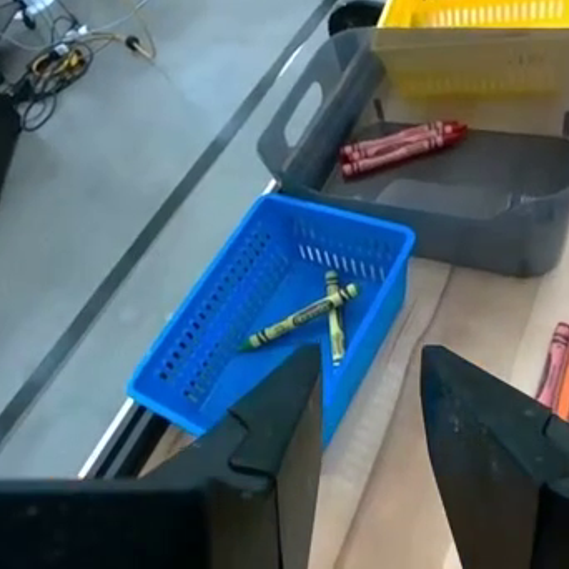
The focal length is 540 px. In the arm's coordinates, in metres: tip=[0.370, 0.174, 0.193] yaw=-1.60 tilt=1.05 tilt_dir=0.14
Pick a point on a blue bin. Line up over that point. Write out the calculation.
Blue bin: at (285, 310)
Where the gripper would land: (464, 560)
Gap right in the picture ≈ -0.094 m
Gap up in the picture ≈ 0.155 m
Picture right, in the arm's axes = (cos(yaw), sin(yaw)) = (cos(-1.60), sin(-1.60)) = (-0.029, -1.000)
Picture up, in the arm's axes = (-sin(yaw), cos(yaw)) = (1.000, -0.029)
Move = gap right × picture right + gap up × picture up = -0.094 × (-0.029, -1.000) + 0.155 × (1.000, -0.029) = (0.158, 0.090) m
Goal = tip + move = (0.370, 0.174) + (0.158, 0.090) = (0.528, 0.264) m
Length of the move = √(0.158² + 0.090²) = 0.182 m
Already lined up (within 0.02 m)? 0.182 ≥ 0.02, so no
